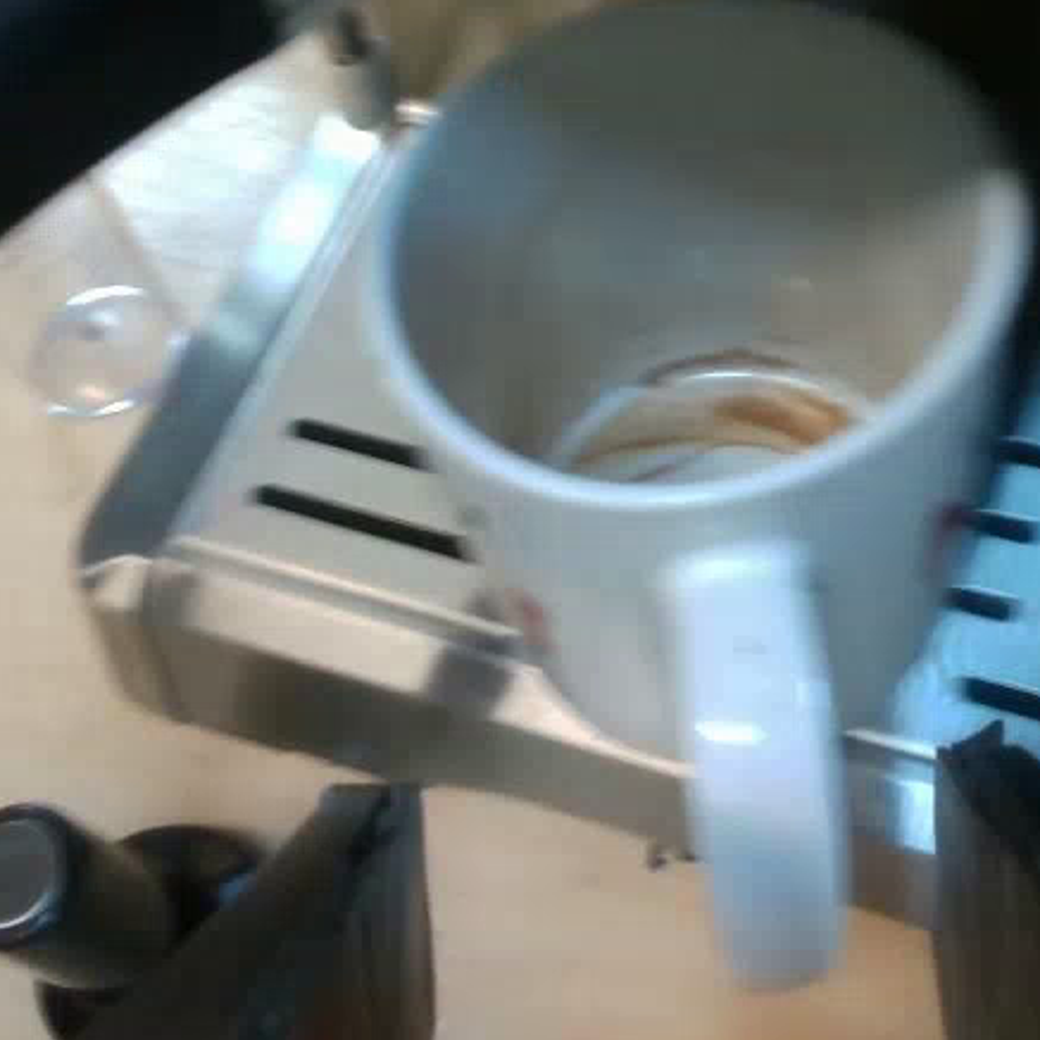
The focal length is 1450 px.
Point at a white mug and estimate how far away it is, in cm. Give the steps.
Pixel: (703, 251)
Edges: (391, 378), (945, 543)
Size in pixels = √((945 - 391)² + (543 - 378)²) = 578 px
Actual size ≈ 8.0 cm
Depth = focal length × actual size / size in pixels = 1450 × 8.0 / 578 = 20.1 cm
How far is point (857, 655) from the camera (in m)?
0.216
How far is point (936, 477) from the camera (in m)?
0.185
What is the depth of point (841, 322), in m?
0.224
